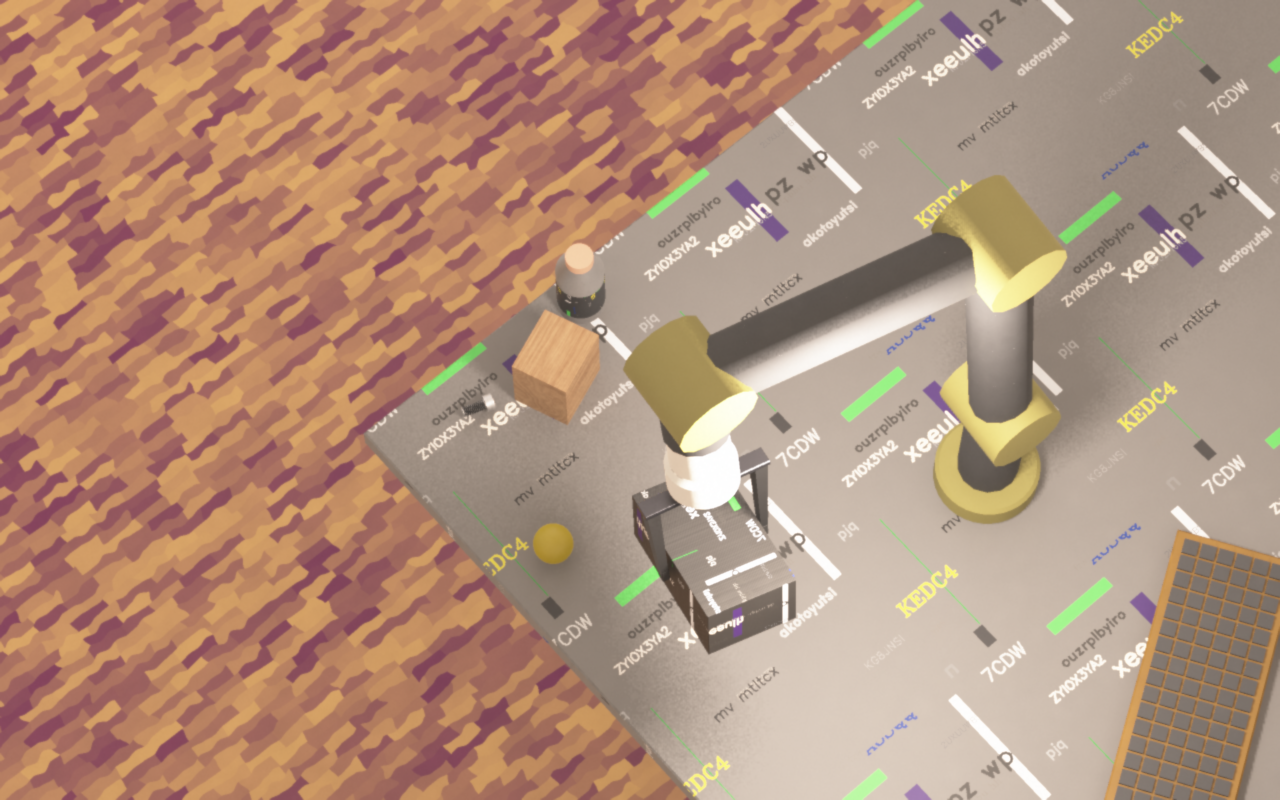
[request] If you measured straight from the bolt near (480, 405) to the box near (721, 570) with a ruler, what would you get?
[reply] About 0.52 meters
[request] What's the depth to the block near (556, 367)?
[reply] About 4.01 meters
[request] Along the viewing direction, how far away is the bottle near (580, 284)?
[reply] About 4.04 meters
